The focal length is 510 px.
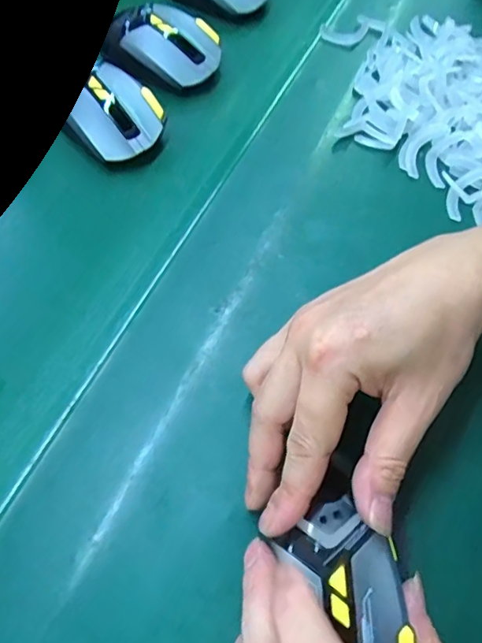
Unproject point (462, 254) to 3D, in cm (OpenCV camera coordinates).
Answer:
(11.3, -3.4, 25.4)

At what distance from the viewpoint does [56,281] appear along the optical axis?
0.358 meters

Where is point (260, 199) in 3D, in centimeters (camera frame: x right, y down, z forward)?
(1.5, -9.3, 38.9)

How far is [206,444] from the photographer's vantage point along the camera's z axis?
297mm

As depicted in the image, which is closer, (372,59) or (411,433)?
(411,433)

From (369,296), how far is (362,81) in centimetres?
28.3

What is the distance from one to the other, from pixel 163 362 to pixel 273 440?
0.094 metres

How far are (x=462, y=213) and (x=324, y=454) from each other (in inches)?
9.44

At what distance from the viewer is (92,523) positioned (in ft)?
0.914

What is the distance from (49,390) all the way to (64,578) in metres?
0.109

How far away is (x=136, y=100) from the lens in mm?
400

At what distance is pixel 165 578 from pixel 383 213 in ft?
0.913

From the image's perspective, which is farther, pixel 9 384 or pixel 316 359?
pixel 9 384

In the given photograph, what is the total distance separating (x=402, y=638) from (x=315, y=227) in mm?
253

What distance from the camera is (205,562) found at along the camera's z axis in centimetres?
26.8

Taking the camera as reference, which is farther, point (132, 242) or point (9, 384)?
point (132, 242)

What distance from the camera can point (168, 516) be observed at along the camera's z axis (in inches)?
10.92

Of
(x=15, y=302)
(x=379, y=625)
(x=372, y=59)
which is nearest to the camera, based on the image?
(x=379, y=625)

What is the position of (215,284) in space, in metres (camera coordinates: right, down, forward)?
(-0.017, -0.025, 0.346)

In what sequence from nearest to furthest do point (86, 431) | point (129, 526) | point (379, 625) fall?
point (379, 625)
point (129, 526)
point (86, 431)

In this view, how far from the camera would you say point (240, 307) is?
33.5 cm

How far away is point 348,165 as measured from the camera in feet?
1.308

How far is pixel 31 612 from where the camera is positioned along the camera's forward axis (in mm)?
261
